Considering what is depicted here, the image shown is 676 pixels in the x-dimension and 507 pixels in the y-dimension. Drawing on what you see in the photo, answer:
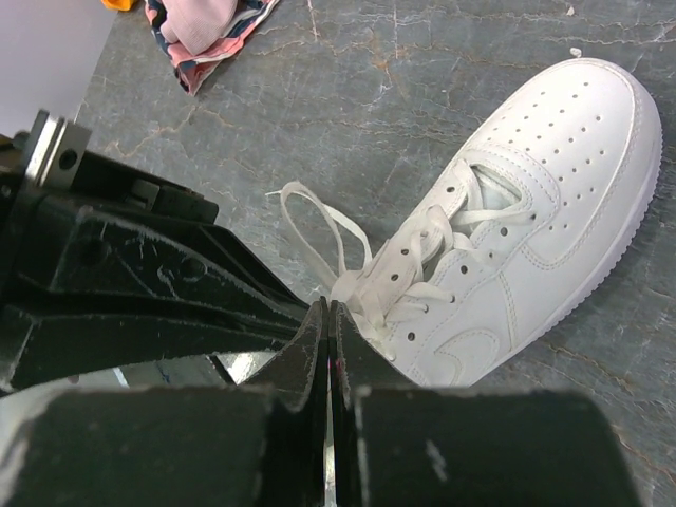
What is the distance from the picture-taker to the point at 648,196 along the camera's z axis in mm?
203

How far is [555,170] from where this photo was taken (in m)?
0.19

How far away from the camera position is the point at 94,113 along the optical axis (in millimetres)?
598

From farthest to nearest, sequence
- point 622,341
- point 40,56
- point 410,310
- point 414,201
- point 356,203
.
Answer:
point 40,56 > point 356,203 > point 414,201 > point 622,341 > point 410,310

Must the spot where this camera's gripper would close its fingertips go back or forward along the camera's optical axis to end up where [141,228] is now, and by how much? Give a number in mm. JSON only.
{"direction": "back", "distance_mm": 32}

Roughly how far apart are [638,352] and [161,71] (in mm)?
549

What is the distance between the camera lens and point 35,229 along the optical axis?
0.10m

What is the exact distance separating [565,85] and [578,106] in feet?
0.04

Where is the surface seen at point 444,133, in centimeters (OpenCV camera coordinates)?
(7.5, -8.4, 28.6)

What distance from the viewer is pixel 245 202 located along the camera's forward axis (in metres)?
0.39

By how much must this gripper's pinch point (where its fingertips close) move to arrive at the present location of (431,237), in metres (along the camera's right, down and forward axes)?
(0.046, -0.029, 0.042)

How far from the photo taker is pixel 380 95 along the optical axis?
1.047 ft

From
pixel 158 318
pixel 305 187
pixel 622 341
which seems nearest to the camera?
pixel 158 318

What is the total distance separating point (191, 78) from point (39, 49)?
34.9 centimetres

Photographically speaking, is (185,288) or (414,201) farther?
(414,201)

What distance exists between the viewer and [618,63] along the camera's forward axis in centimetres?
23.1

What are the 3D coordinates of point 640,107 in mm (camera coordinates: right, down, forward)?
(138, -67, 185)

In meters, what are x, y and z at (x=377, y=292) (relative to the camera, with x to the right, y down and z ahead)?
(0.019, 0.017, 0.186)

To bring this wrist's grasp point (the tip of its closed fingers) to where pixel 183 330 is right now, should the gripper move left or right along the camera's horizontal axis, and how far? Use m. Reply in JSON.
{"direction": "left", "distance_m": 0.050}

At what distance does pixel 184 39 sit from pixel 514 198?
14.59 inches

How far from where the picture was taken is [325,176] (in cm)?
34.1

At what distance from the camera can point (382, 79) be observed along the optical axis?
0.32 meters

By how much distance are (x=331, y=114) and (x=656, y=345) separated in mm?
271

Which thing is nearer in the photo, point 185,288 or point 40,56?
point 185,288

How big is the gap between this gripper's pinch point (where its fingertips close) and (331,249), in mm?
183

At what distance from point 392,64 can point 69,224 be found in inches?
10.96

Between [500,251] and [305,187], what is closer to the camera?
[500,251]
